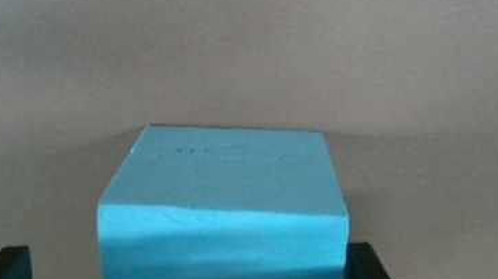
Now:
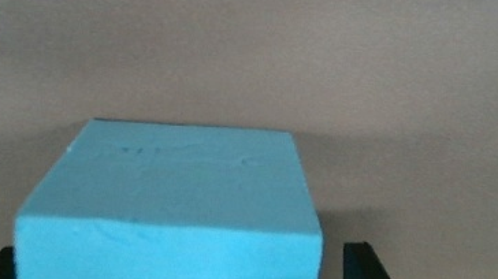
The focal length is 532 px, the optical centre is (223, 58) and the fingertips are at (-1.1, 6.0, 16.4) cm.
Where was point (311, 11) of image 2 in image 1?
[335, 25]
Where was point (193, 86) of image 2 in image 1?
[234, 94]
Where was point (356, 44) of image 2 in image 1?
[376, 53]
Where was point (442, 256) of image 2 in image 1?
[460, 241]
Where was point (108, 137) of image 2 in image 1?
[164, 140]
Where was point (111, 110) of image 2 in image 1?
[164, 116]
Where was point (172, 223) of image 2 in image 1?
[224, 208]
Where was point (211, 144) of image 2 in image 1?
[252, 144]
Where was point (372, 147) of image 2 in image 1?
[395, 143]
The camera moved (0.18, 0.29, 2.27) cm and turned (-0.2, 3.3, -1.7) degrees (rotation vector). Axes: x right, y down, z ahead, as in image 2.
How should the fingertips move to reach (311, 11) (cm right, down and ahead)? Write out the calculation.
Same point in image 1: (335, 25)
Lens distortion: small
Corrected for the turn = (335, 25) rotated by (0.2, -3.3, 1.7) degrees = (304, 26)
Parallax in y = 26 − 11 = 15 px
Pixels from centre = 26 − 58 = -32 px
Depth = (focal length × move down − pixels from centre × move ahead) / parallax = (532 × 0.29 − (-32) × 2.27) / 15 = (154.28 − (-72.64)) / 15 = 226.92 / 15 = 15.1 cm
Right of the camera = (x − centre x) × depth / focal length = (311 − 223) × 15.1 / 532 = 2.5 cm
Down from the camera = (y − centre y) × depth / focal length = (11 − 58) × 15.1 / 532 = -1.3 cm
Offset = (right, down, depth) − fingertips = (2.5, -1.3, 15.1) − (-1.1, 6.0, 16.4) = (3.6, -7.3, -1.3) cm
If I closed now, would that point be between the fingertips? no
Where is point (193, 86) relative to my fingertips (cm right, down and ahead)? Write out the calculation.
Same point in image 1: (234, 94)
Lens distortion: small
Corrected for the turn = (234, 94) rotated by (0.2, -3.3, 1.7) degrees = (202, 92)
Parallax in x = 202 − 193 = 9 px, too small to triangulate
Depth by eye ≈ 15.5 cm
Right of the camera = (x − centre x) × depth / focal length = (193 − 223) × 15.5 / 532 = -0.9 cm
Down from the camera = (y − centre y) × depth / focal length = (86 − 58) × 15.5 / 532 = 0.8 cm
Offset = (right, down, depth) − fingertips = (-0.9, 0.8, 15.5) − (-1.1, 6.0, 16.4) = (0.2, -5.2, -0.9) cm
If I closed now, would that point be between the fingertips? no
